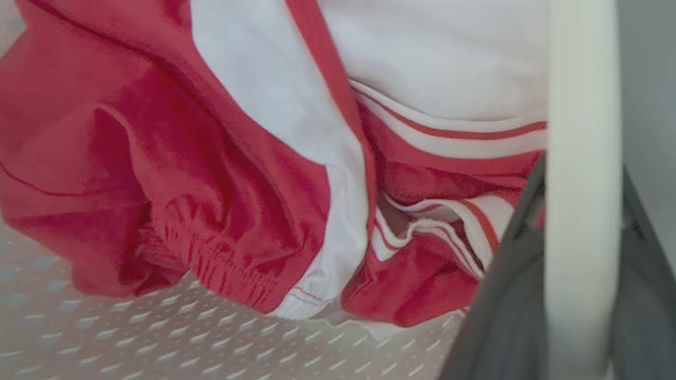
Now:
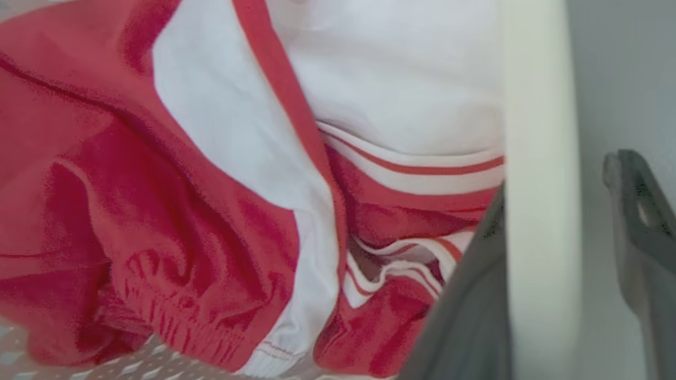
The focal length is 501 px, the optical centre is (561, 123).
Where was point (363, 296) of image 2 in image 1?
[390, 250]
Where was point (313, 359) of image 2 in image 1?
[340, 304]
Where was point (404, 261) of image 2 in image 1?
[430, 220]
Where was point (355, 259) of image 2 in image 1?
[383, 215]
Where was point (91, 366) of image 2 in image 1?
[132, 297]
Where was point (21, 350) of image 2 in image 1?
[67, 279]
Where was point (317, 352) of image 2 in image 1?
[345, 298]
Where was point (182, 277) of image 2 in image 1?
[219, 223]
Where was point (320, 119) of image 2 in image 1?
[353, 77]
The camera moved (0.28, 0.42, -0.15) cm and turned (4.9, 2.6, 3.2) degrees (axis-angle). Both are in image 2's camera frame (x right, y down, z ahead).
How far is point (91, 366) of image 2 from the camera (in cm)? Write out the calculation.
In image 1: (132, 297)
Lens distortion: too large to triangulate
Estimated depth ≈ 20.6 cm
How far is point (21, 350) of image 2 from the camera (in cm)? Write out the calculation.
In image 1: (67, 279)
Lens distortion: too large to triangulate
Estimated depth ≈ 20.2 cm
